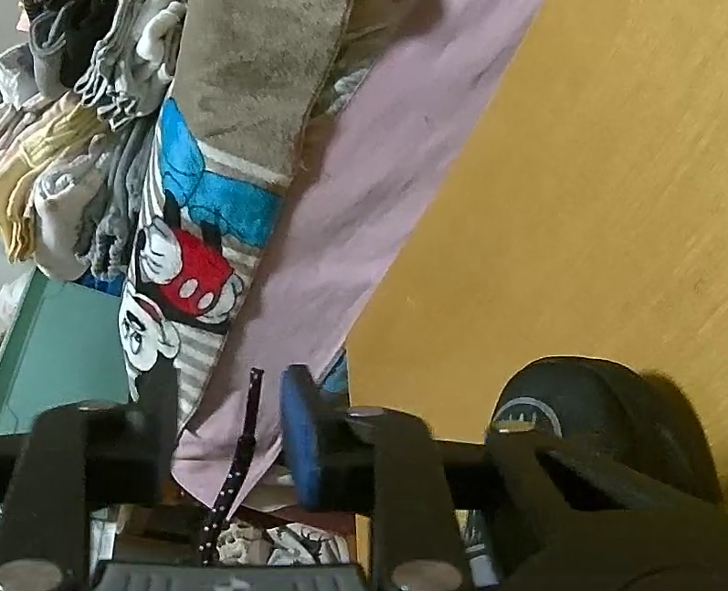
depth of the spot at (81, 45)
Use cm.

60.2

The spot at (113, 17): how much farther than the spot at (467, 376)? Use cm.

19.9

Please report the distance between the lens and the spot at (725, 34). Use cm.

23.6

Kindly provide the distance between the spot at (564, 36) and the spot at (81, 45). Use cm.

48.0

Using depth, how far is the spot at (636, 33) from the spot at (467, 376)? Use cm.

21.0

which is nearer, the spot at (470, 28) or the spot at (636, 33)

spot at (636, 33)

